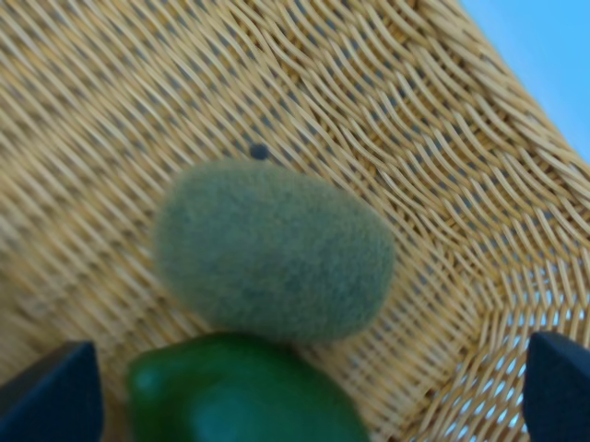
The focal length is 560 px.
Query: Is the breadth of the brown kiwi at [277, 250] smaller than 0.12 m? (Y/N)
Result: Y
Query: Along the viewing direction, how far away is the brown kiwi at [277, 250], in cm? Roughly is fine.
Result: Approximately 16 cm
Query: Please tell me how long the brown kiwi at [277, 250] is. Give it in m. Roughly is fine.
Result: Approximately 0.07 m
